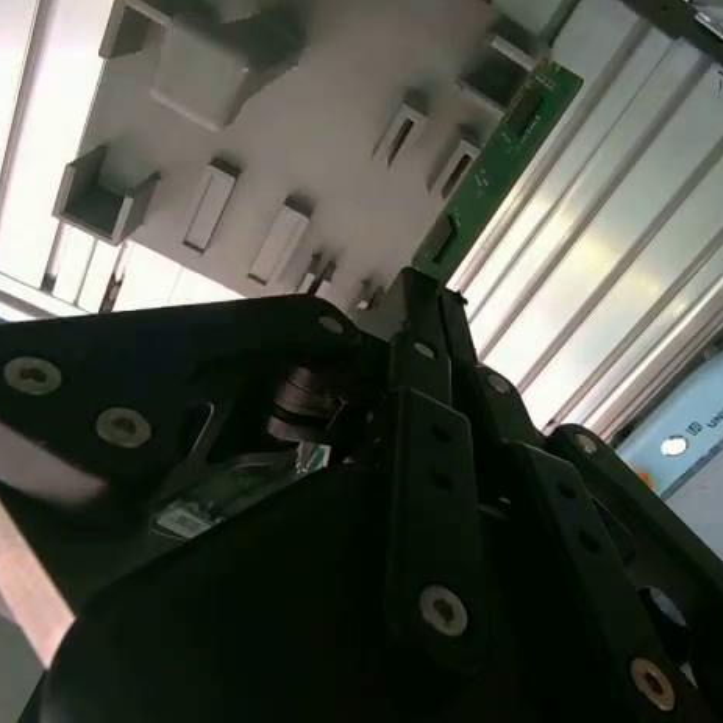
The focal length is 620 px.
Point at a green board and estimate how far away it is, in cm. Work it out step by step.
Location: (503, 147)
Opposite edges: (426, 273), (564, 67)
Size in pixels = √((564 − 426)² + (273 − 67)²) = 248 px
True size ≈ 6.6 cm
Depth = focal length × true size ÷ size in pixels = 620 × 6.6 ÷ 248 = 16.5 cm
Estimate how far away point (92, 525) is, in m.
0.07
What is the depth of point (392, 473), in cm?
8.3
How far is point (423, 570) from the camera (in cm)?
6.9
